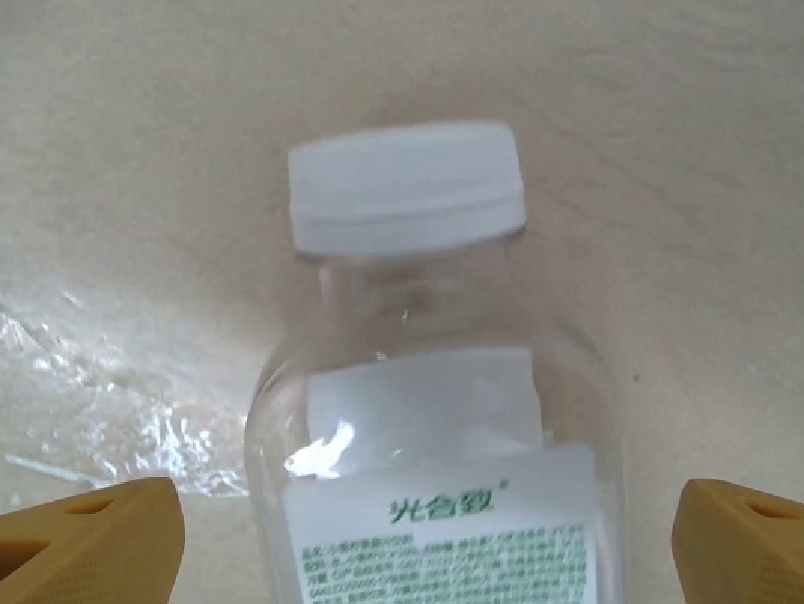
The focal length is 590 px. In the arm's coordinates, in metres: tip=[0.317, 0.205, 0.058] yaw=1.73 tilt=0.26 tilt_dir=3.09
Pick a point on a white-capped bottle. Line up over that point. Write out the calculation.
White-capped bottle: at (435, 446)
Where the gripper would land: (426, 478)
Gap right in the picture ≈ 0.002 m
Gap up in the picture ≈ 0.005 m
Picture right, in the arm's axes = (cos(yaw), sin(yaw)) = (cos(1.73), sin(1.73)) = (-0.159, 0.987)
Picture up, in the arm's axes = (-sin(yaw), cos(yaw)) = (-0.987, -0.159)
Move = gap right × picture right + gap up × picture up = 0.002 × (-0.159, 0.987) + 0.005 × (-0.987, -0.159) = (-0.005, 0.001) m
New position = tip + move = (0.317, 0.205) + (-0.005, 0.001) = (0.312, 0.206) m
Length of the move = √((-0.005)² + 0.001²) = 0.005 m
Lined up before the move (within 0.02 m)? 0.005 < 0.02, so yes
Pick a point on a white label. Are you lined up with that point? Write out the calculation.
White label: at (459, 561)
Where the gripper would land: (426, 478)
Gap right in the picture ≈ 0.007 m
Gap up in the picture ≈ -0.016 m
Picture right, in the arm's axes = (cos(yaw), sin(yaw)) = (cos(1.73), sin(1.73)) = (-0.159, 0.987)
Picture up, in the arm's axes = (-sin(yaw), cos(yaw)) = (-0.987, -0.159)
Move = gap right × picture right + gap up × picture up = 0.007 × (-0.159, 0.987) + (-0.016) × (-0.987, -0.159) = (0.015, 0.009) m
New position = tip + move = (0.317, 0.205) + (0.015, 0.009) = (0.332, 0.214) m
Length of the move = √(0.015² + 0.009²) = 0.017 m
Lined up (within 0.02 m)? 0.017 < 0.02, so yes
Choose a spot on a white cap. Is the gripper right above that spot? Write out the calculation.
White cap: at (432, 187)
Where the gripper would land: (426, 478)
Gap right in the picture ≈ 0.004 m
Gap up in the picture ≈ 0.048 m
Picture right, in the arm's axes = (cos(yaw), sin(yaw)) = (cos(1.73), sin(1.73)) = (-0.159, 0.987)
Picture up, in the arm's axes = (-sin(yaw), cos(yaw)) = (-0.987, -0.159)
Move = gap right × picture right + gap up × picture up = 0.004 × (-0.159, 0.987) + 0.048 × (-0.987, -0.159) = (-0.048, -0.004) m
New position = tip + move = (0.317, 0.205) + (-0.048, -0.004) = (0.269, 0.201) m
Length of the move = √((-0.048)² + (-0.004)²) = 0.048 m
Lined up (within 0.02 m)? 0.048 ≥ 0.02, so no
